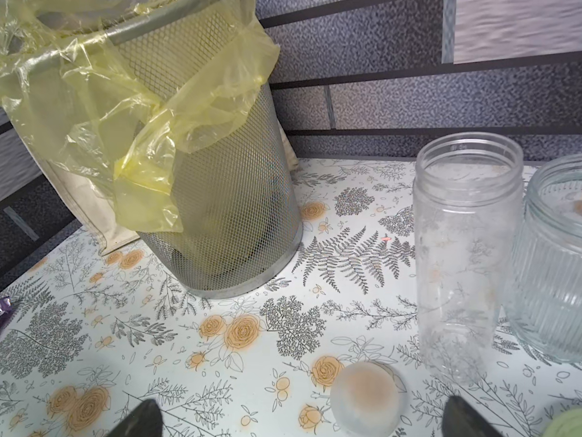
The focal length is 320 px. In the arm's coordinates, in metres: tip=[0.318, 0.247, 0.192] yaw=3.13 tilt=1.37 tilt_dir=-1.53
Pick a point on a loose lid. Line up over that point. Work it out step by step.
Loose lid: at (367, 407)
Where the gripper would land: below the image
Offset right in the image ≈ 0.010 m
Offset up in the image ≈ 0.082 m
Image right, in the arm's axes = (cos(yaw), sin(yaw)) = (cos(3.13), sin(3.13)) = (-1.000, 0.012)
Image up, in the arm's axes = (-sin(yaw), cos(yaw)) = (-0.012, -1.000)
Move = offset right * image right + offset up * image up = 0.010 * (-1.000, 0.012) + 0.082 * (-0.012, -1.000) = (-0.011, -0.082) m
New position = tip + move = (0.318, 0.247) + (-0.011, -0.082) = (0.307, 0.165) m
Length of the move = sqrt((-0.011)^2 + (-0.082)^2) = 0.083 m
Lined up before moving (within 0.02 m)? 0.083 >= 0.02, so no
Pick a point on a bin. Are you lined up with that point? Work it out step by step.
Bin: at (231, 202)
Where the gripper would land: below the image
Offset right in the image ≈ -0.085 m
Offset up in the image ≈ 0.223 m
Image right, in the arm's axes = (cos(yaw), sin(yaw)) = (cos(3.13), sin(3.13)) = (-1.000, 0.012)
Image up, in the arm's axes = (-sin(yaw), cos(yaw)) = (-0.012, -1.000)
Move = offset right * image right + offset up * image up = -0.085 * (-1.000, 0.012) + 0.223 * (-0.012, -1.000) = (0.082, -0.224) m
New position = tip + move = (0.318, 0.247) + (0.082, -0.224) = (0.400, 0.023) m
Length of the move = sqrt(0.082^2 + (-0.224)^2) = 0.239 m
Lined up (within 0.02 m)? 0.239 >= 0.02, so no
